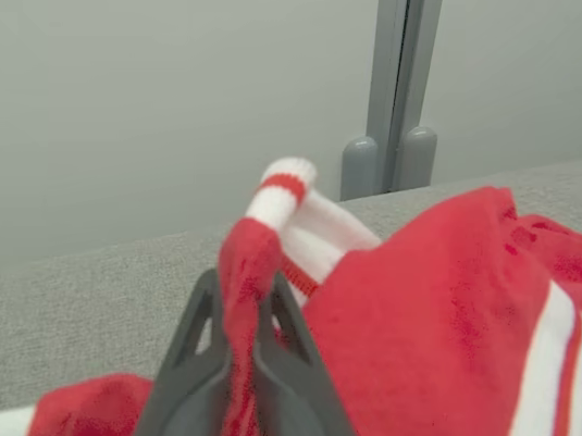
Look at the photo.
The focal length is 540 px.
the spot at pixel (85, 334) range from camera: 0.22 metres
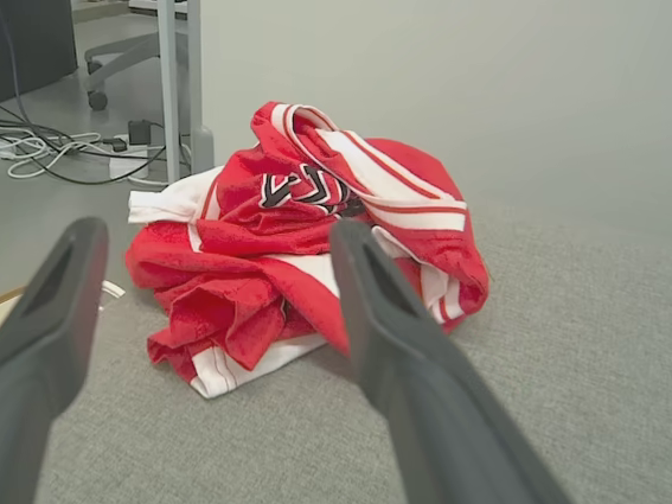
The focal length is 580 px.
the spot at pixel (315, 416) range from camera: 0.29 metres
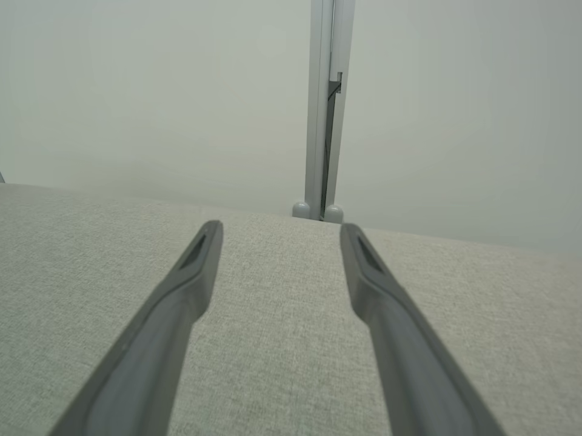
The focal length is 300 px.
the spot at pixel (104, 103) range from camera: 0.64 metres
